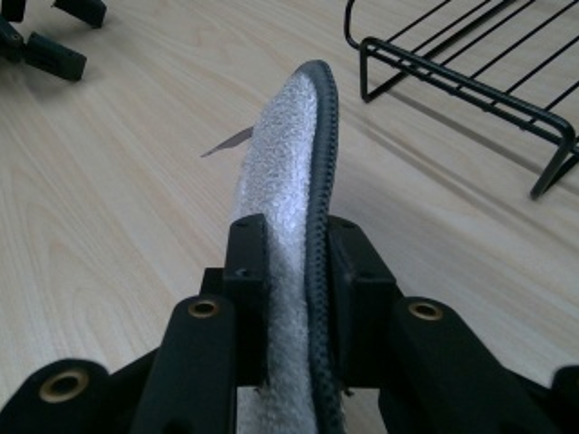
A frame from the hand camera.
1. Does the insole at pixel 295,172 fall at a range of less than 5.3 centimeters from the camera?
No.
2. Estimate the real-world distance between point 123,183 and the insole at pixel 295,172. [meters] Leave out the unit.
0.162
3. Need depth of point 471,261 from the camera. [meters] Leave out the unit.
0.179
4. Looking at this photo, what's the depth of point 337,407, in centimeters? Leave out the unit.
7.7
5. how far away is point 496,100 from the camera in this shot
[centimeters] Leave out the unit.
17.1
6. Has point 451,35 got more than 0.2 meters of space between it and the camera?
Yes.
